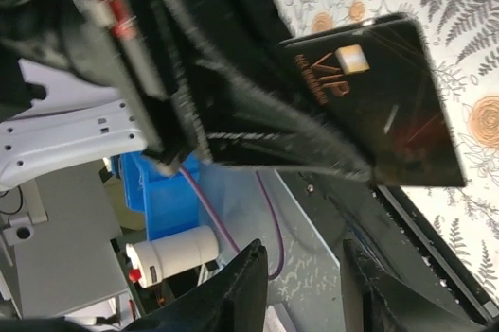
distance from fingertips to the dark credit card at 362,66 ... 7.0 centimeters.
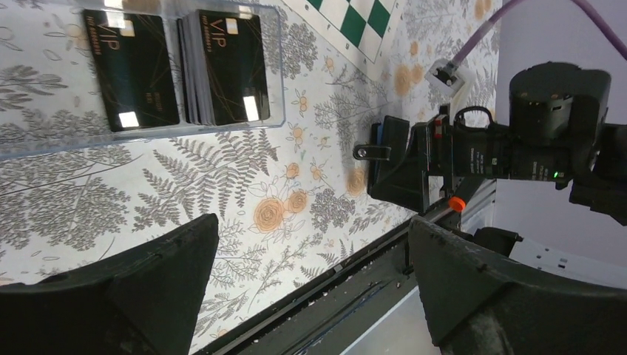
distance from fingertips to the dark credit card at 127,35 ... 20.9 centimeters.
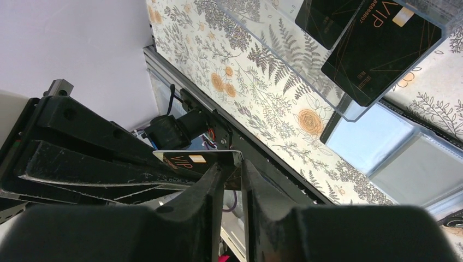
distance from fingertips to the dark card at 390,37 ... 14.9 centimeters.
